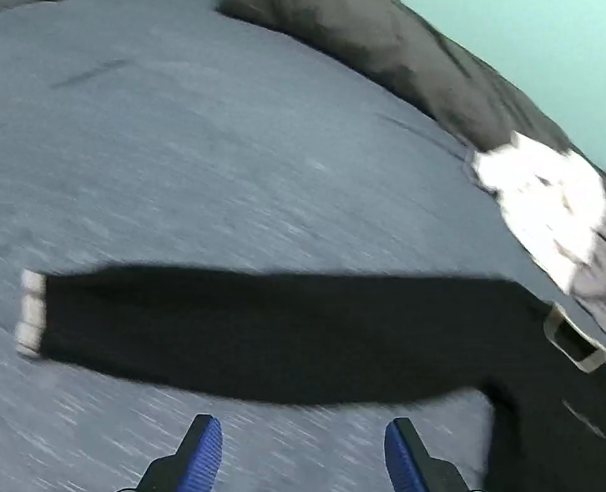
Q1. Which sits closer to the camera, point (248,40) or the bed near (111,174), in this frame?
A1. bed near (111,174)

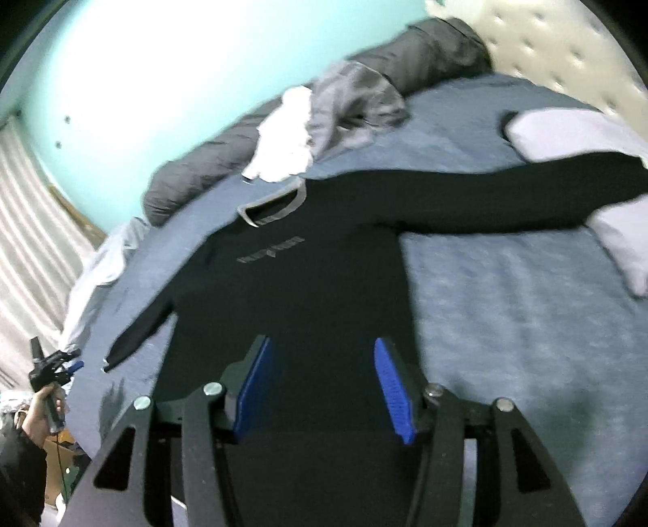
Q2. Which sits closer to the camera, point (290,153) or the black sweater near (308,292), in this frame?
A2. black sweater near (308,292)

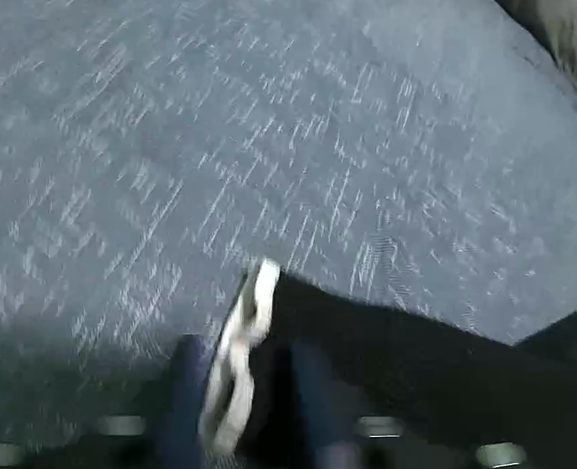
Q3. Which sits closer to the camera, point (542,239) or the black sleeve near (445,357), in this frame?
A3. black sleeve near (445,357)

